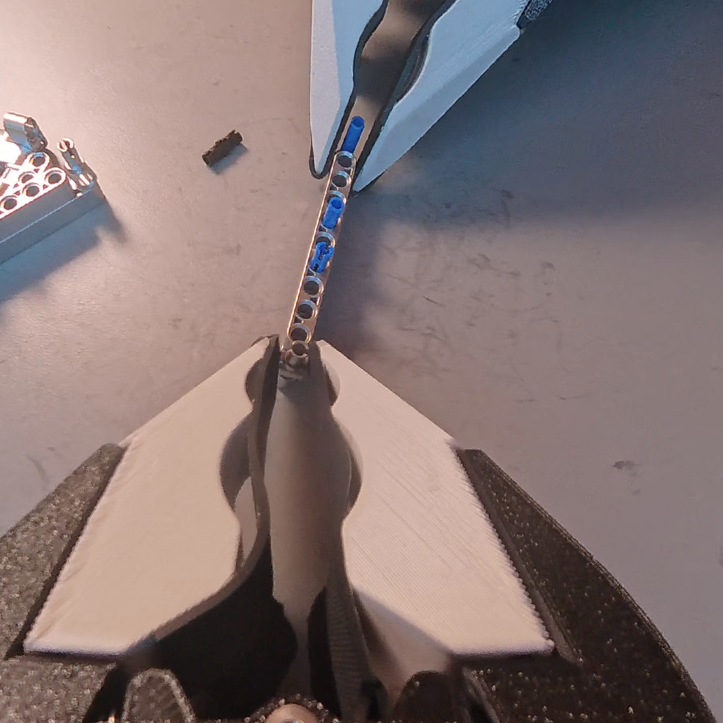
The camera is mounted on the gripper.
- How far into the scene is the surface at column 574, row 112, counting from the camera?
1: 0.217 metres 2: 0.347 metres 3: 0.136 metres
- 1
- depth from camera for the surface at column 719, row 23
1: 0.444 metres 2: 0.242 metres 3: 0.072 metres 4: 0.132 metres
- 2
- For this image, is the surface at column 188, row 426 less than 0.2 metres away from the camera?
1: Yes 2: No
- 1
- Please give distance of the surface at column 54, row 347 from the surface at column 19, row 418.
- 0.025 metres
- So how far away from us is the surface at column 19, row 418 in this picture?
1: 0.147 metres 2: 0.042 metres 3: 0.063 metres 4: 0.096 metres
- 1
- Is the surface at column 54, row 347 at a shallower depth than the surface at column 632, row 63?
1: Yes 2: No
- 1
